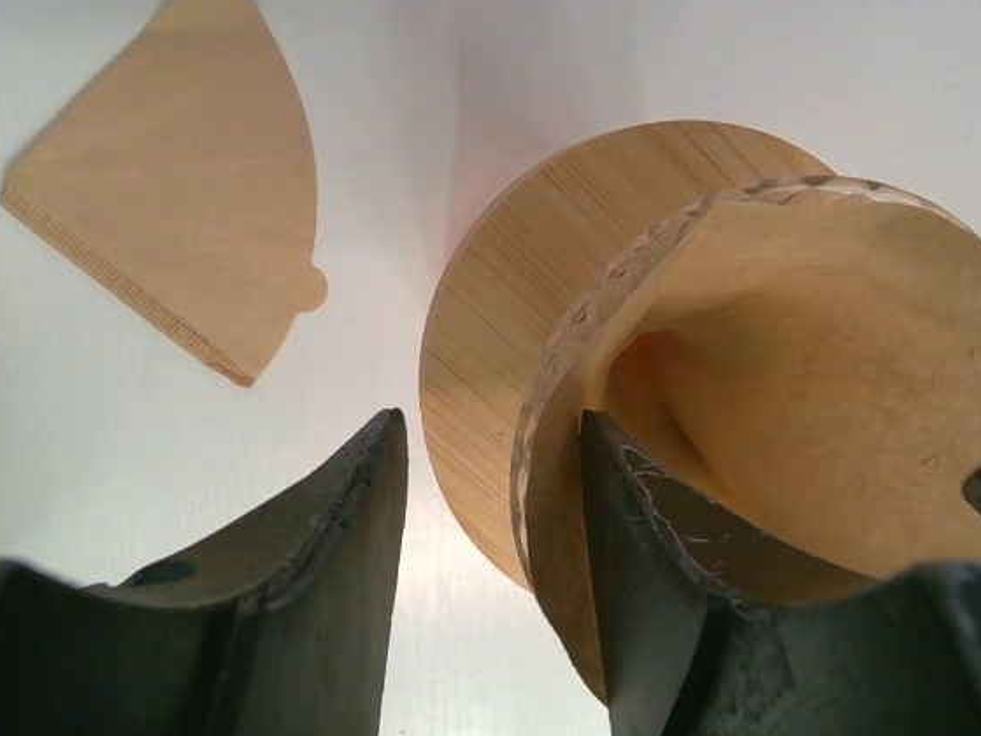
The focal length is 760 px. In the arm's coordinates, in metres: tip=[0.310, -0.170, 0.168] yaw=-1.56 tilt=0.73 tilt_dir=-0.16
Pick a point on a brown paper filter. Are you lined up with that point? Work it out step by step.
Brown paper filter: pixel (804, 339)
Going straight down, the gripper lands at: (492, 425)
Error right in the image ≈ 0.066 m
Error up in the image ≈ 0.014 m
Image right, in the arm's axes = (cos(yaw), sin(yaw)) = (cos(-1.56), sin(-1.56)) = (0.011, -1.000)
Image up, in the arm's axes = (-sin(yaw), cos(yaw)) = (1.000, 0.011)
Move = error right · image right + error up · image up = 0.066 · (0.011, -1.000) + 0.014 · (1.000, 0.011) = (0.015, -0.066) m
New position = tip + move = (0.310, -0.170) + (0.015, -0.066) = (0.325, -0.236) m
Length of the move = √(0.015² + (-0.066)²) = 0.068 m
Lined up (within 0.02 m)? 0.068 ≥ 0.02, so no
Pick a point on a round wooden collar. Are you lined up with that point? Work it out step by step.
Round wooden collar: pixel (544, 239)
Going straight down, the gripper lands at: (492, 425)
Error right in the image ≈ 0.013 m
Error up in the image ≈ 0.035 m
Image right, in the arm's axes = (cos(yaw), sin(yaw)) = (cos(-1.56), sin(-1.56)) = (0.011, -1.000)
Image up, in the arm's axes = (-sin(yaw), cos(yaw)) = (1.000, 0.011)
Move = error right · image right + error up · image up = 0.013 · (0.011, -1.000) + 0.035 · (1.000, 0.011) = (0.035, -0.013) m
New position = tip + move = (0.310, -0.170) + (0.035, -0.013) = (0.345, -0.183) m
Length of the move = √(0.035² + (-0.013)²) = 0.037 m
Lined up (within 0.02 m)? 0.037 ≥ 0.02, so no
